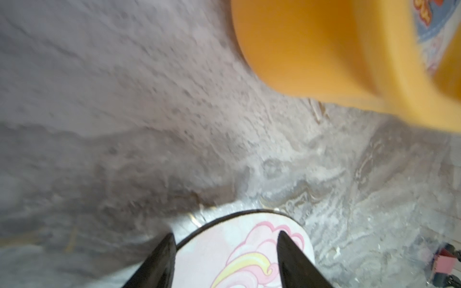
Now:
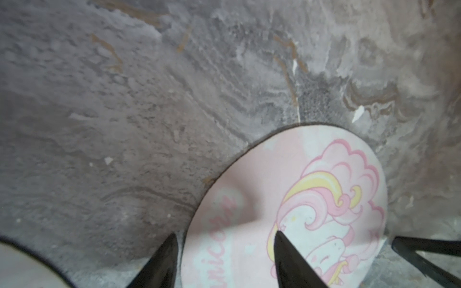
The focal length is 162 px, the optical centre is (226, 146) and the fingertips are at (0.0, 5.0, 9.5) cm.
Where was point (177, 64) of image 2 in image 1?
[68, 261]
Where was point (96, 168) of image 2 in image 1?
out of view
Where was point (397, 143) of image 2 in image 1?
[316, 219]
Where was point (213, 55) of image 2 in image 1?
[109, 237]
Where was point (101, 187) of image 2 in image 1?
out of view
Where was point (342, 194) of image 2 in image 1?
[271, 264]
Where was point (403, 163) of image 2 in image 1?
[325, 229]
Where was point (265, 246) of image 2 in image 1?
out of view
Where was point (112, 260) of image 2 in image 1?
out of view
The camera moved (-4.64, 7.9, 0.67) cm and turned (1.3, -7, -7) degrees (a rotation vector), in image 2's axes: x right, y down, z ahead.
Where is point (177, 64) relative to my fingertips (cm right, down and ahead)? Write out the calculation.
In image 1: (68, 261)
Lens distortion: small
Without the rotation = (68, 261) rotated by (-1.3, 7, 7) degrees = (90, 237)
Parallax in y = 237 - 64 = 173 px
Pixels from centre = 237 - 146 = 91 px
Depth = (focal length * move down - pixels from centre * move ahead) / parallax = (162 * 7.9 - 91 * 0.67) / 173 = (1279.8 - 60.97) / 173 = 1218.83 / 173 = 7.0 cm
Right of the camera ≈ -2.2 cm
Down from the camera ≈ -3.4 cm
Offset = (right, down, depth) - fingertips = (-2.2, -3.4, 7.0) - (0.0, 5.0, 9.5) = (-2.2, -8.4, -2.5) cm
Between the fingers? no
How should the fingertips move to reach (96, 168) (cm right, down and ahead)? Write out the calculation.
In image 1: out of view, so can't triangulate
Depth ≈ 7.5 cm
Right of the camera = (x - centre x) * depth / focal length = (96 - 226) * 7.5 / 162 = -6.0 cm
Down from the camera = (y - centre y) * depth / focal length = (168 - 146) * 7.5 / 162 = 1.0 cm
Offset = (right, down, depth) - fingertips = (-6.0, 1.0, 7.5) - (0.0, 5.0, 9.5) = (-6.0, -4.0, -2.0) cm
Between the fingers? no
